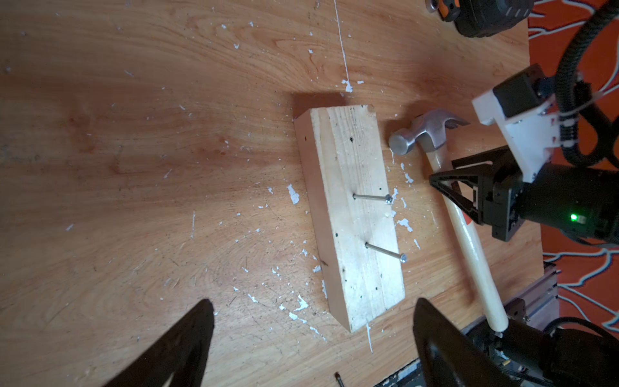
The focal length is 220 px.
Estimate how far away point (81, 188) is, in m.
0.151
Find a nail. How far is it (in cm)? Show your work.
Position in the image: (400, 257)
Edge pixels: (366, 242), (407, 259)
Size in the image = √((407 − 366)² + (259 − 242)²) = 44 px
Real size ≈ 4.1 cm
Distance = focal length × real size / size in the image = 220 × 4.1 / 44 = 20.5 cm
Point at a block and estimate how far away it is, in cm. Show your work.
Position in the image: (338, 137)
Edge pixels: (332, 107), (371, 319)
Size in the image = √((371 − 332)² + (319 − 107)²) = 216 px
Real size ≈ 20.0 cm
Distance = focal length × real size / size in the image = 220 × 20.0 / 216 = 20.4 cm
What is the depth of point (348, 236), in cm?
20.9
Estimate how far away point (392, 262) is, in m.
0.233
